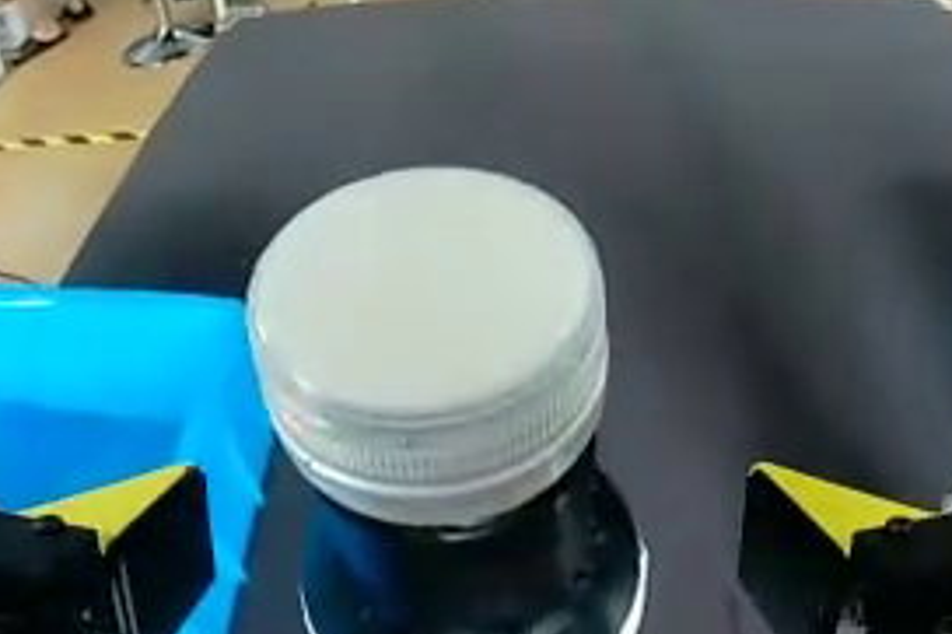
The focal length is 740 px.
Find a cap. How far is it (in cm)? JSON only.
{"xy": [428, 338], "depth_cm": 7.3}
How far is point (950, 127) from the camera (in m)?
0.444
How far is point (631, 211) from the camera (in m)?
0.397
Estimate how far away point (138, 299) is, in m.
0.252
